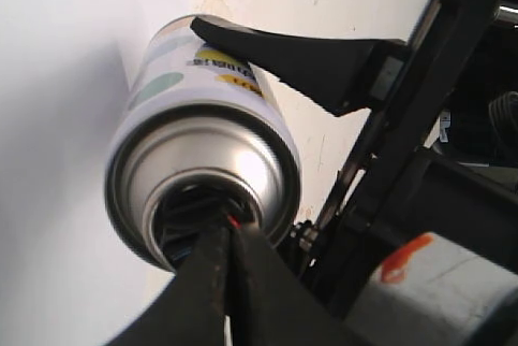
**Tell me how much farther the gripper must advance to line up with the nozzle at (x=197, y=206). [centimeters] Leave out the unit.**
2.1

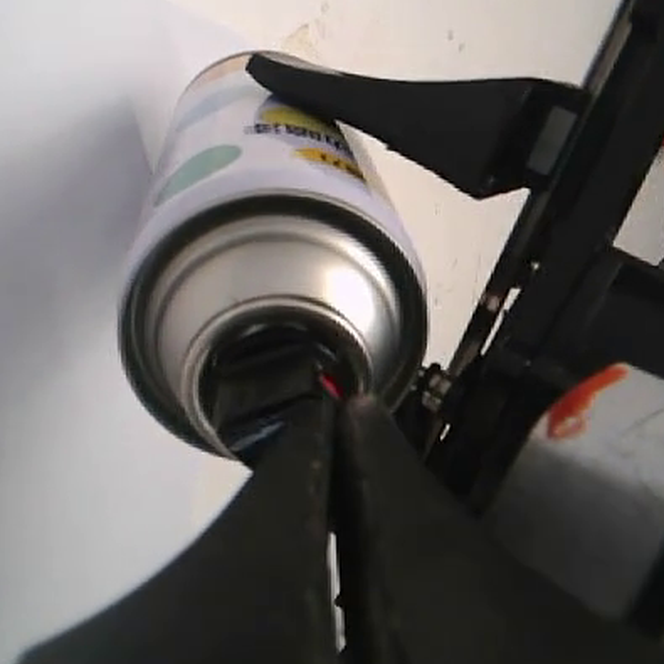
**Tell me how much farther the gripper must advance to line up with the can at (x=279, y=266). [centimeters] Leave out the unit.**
2.8

